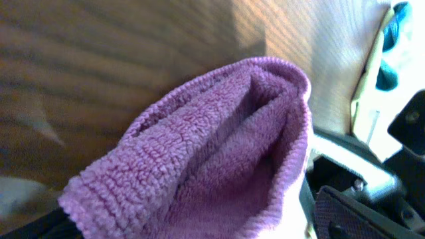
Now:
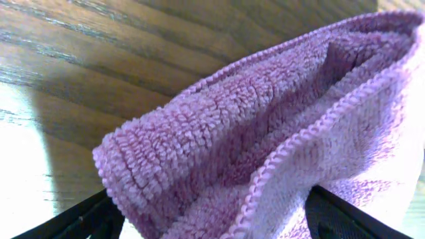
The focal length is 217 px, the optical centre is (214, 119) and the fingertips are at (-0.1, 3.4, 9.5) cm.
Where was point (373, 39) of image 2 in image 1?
[277, 83]
